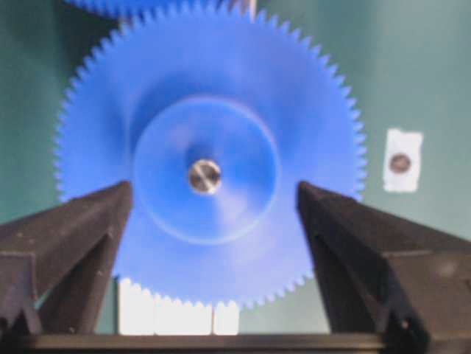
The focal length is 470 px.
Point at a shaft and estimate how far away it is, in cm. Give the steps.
Pixel: (204, 175)
Endpoints: (204, 158), (204, 193)
Size in pixels = 193 - 158 = 35 px
Physical size ~ 1.2 cm
Depth = focal length * physical size / size in pixels = 470 * 1.2 / 35 = 16.1 cm
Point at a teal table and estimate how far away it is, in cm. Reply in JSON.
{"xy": [435, 74], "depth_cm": 23.3}
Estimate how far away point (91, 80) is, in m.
0.182
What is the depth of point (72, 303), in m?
0.124
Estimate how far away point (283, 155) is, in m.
0.183
